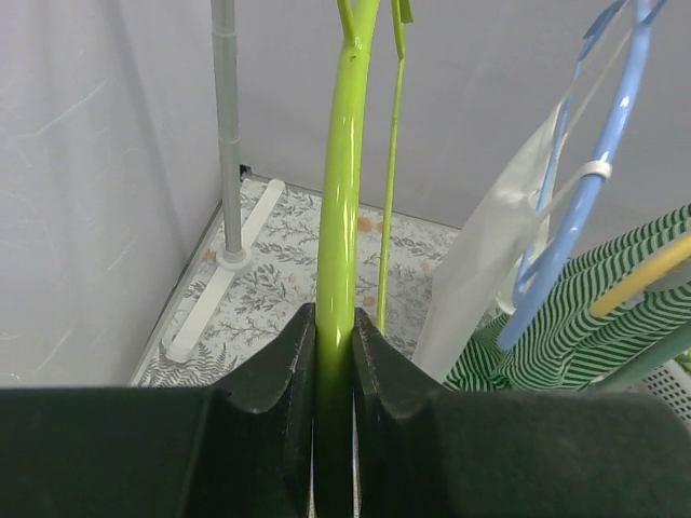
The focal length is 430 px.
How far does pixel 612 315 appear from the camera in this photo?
0.364m

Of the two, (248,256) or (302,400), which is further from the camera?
(248,256)

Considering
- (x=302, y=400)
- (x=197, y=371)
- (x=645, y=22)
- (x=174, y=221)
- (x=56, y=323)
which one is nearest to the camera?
(x=302, y=400)

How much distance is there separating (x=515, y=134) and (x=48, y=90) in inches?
24.04

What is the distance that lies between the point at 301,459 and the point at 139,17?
1.630ft

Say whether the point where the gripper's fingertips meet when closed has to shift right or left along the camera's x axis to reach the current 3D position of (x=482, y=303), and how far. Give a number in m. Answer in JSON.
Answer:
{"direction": "right", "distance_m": 0.127}

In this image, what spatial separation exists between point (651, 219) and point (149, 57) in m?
0.813

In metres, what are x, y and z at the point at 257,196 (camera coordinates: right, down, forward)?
(-0.147, -0.122, 0.786)

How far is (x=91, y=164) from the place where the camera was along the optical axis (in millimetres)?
418

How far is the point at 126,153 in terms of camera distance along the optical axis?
473 mm

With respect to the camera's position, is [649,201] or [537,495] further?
[649,201]

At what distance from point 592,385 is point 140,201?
2.185 ft

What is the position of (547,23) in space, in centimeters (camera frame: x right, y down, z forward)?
(27.1, -30.8, 53.8)

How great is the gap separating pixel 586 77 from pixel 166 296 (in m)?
0.621

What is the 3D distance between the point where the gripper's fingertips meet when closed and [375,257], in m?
0.596

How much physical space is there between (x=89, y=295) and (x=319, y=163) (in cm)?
45.5

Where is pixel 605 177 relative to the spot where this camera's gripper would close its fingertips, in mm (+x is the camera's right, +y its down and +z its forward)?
(153, -66, 87)

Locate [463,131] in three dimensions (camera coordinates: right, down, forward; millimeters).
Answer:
(203, -211, 676)

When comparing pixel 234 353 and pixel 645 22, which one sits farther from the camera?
pixel 234 353

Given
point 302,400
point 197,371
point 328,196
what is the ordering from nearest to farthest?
point 302,400, point 328,196, point 197,371

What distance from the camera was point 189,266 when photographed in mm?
711

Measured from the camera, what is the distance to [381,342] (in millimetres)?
104

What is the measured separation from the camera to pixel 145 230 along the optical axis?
558mm

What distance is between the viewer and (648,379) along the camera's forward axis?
633mm

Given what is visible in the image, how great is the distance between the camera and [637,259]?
13.64 inches

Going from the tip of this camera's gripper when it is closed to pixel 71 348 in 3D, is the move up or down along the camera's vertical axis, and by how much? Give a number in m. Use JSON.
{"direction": "down", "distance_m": 0.075}

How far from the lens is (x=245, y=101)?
2.341ft
